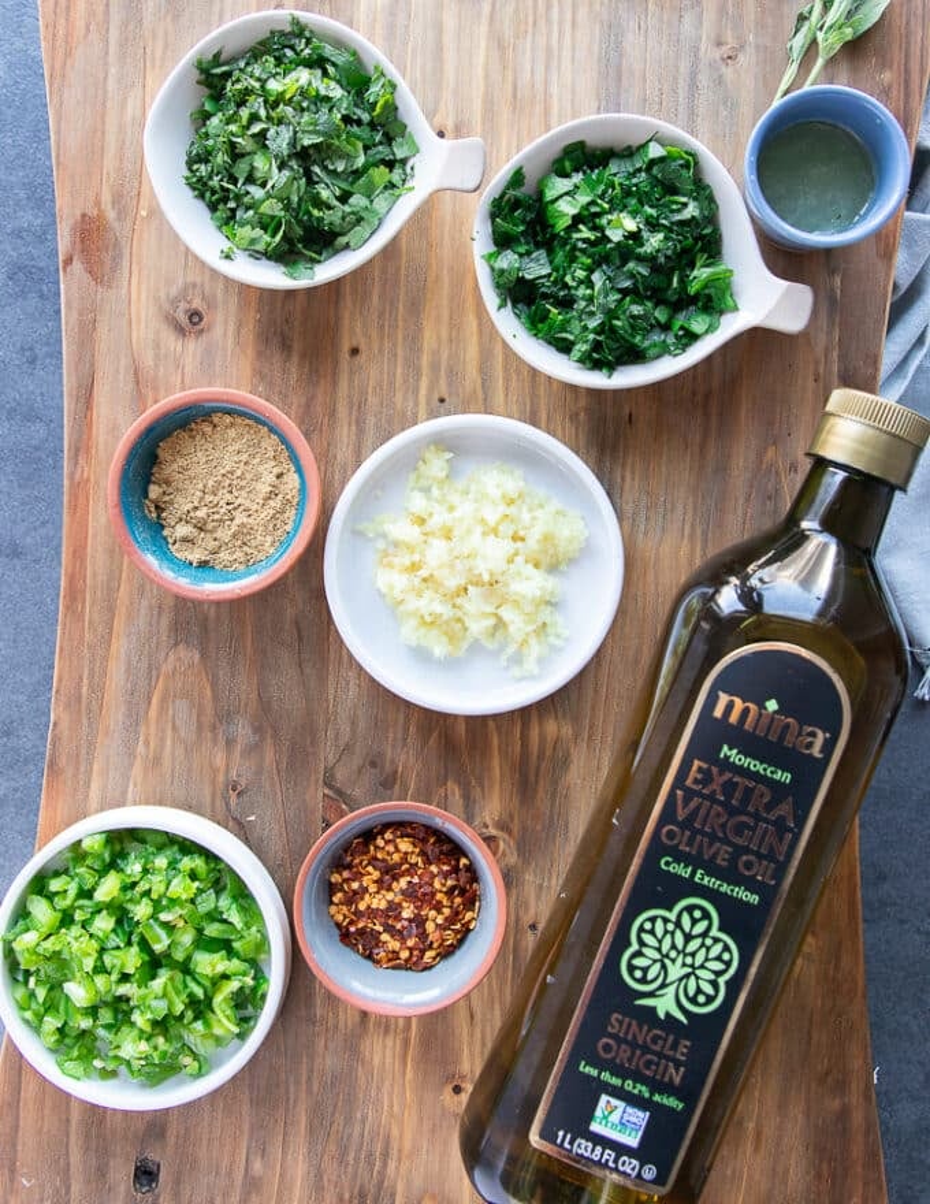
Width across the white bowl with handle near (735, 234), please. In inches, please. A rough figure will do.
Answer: 4 inches.
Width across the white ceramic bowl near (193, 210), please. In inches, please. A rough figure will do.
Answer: 4 inches.
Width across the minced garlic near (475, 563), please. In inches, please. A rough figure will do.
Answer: 3 inches.
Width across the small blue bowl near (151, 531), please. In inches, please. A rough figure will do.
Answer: 3 inches.
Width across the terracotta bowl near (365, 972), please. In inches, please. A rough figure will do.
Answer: 3 inches.
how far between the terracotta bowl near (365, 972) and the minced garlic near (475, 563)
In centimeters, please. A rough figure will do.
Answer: 16 centimeters.
